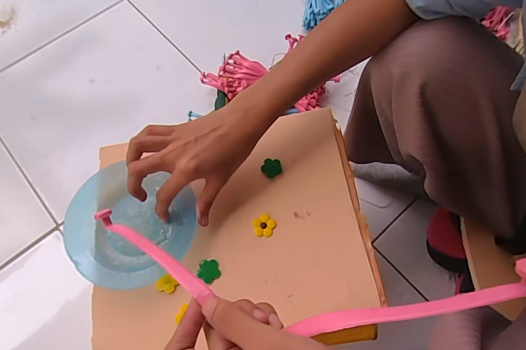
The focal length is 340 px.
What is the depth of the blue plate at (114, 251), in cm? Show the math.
Edge pixels: (63, 224), (196, 224)
Actual size ≈ 13.9 cm
Size in the image = 196 − 63 = 133 px
Distance from the camera = focal length × actual size / size in the image = 340 × 13.9 / 133 = 35.5 cm
